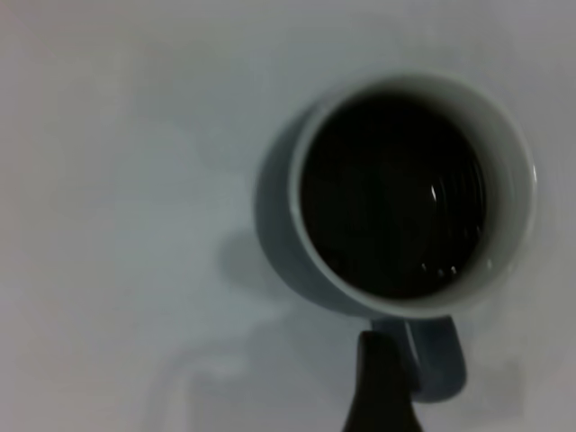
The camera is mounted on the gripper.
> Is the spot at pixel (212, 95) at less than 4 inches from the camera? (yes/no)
No.
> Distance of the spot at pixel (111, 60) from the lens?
Estimated at 9.9 inches.
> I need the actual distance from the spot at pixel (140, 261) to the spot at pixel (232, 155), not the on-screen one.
Just about 2.5 inches.
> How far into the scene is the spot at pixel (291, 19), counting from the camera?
10.3 inches, roughly.
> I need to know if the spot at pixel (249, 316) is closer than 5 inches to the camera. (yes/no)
No.
